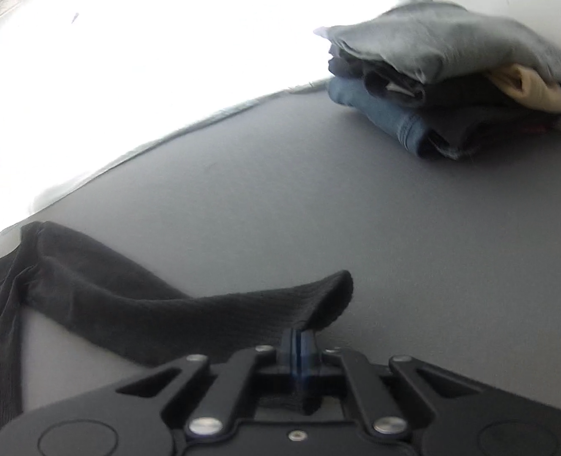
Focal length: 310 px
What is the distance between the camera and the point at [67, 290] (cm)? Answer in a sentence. From where the picture was taken, the point at [67, 290] is about 26.8 cm away.
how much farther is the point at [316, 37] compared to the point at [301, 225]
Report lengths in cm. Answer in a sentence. From the camera, the point at [316, 37] is more distant than the point at [301, 225] by 26.4 cm.
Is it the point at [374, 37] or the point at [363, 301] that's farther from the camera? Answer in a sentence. In terms of distance to the camera, between the point at [374, 37] and the point at [363, 301] the larger belongs to the point at [374, 37].
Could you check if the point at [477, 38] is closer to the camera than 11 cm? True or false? false
